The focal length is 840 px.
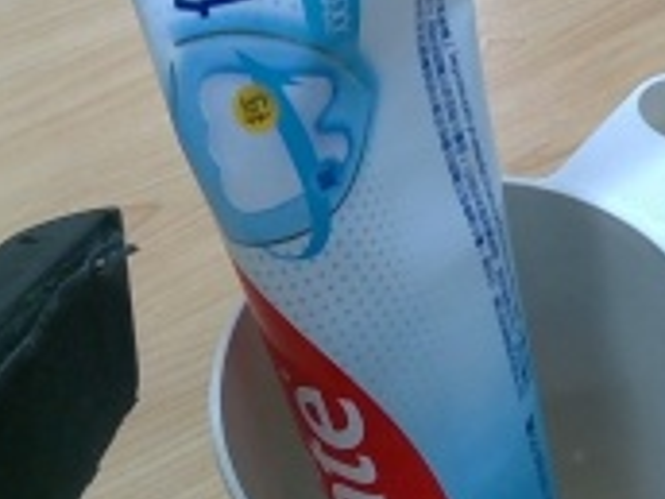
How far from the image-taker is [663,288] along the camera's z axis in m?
0.13

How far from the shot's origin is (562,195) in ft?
0.45

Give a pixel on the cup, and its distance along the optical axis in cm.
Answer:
(659,373), 13.9 cm

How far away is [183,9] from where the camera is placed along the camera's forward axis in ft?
0.31

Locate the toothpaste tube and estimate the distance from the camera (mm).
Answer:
[353,121], 100 mm

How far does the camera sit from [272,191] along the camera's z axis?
100 millimetres

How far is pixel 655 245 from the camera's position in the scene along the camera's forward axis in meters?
0.13

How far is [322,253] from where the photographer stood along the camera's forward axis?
0.10 m

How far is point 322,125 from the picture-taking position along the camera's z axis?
9.9cm

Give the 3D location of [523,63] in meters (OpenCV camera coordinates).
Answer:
(0.074, -0.072, 0.316)

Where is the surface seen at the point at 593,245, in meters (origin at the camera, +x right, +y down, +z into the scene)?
(0.044, -0.001, 0.139)

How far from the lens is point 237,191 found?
102 mm

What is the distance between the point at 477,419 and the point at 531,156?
17.6 cm

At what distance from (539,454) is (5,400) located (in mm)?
90

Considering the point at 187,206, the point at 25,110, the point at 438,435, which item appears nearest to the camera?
the point at 438,435

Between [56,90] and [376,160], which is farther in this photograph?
[56,90]

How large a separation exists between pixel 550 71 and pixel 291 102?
0.777 ft

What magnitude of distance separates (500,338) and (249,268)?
0.134 ft

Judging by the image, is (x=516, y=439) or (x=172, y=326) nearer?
(x=516, y=439)
